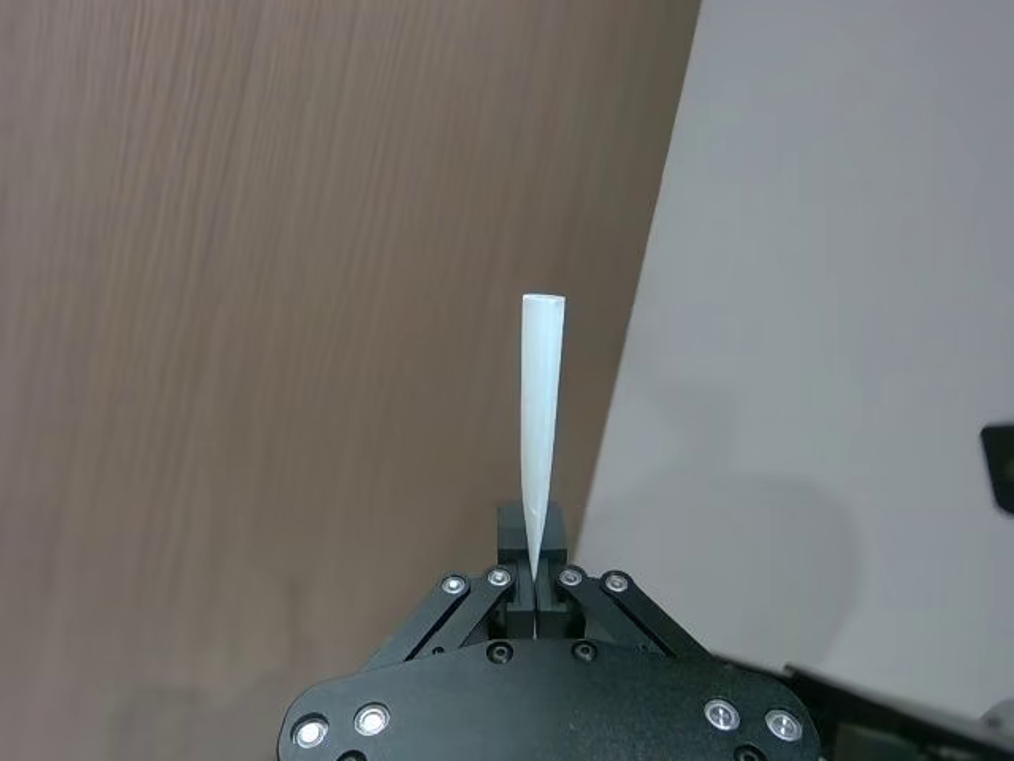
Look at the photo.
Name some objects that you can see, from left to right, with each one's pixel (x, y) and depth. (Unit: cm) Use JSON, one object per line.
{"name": "black plastic part", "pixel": [541, 701], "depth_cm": 11.0}
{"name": "black plastic part", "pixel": [997, 441], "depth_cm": 26.0}

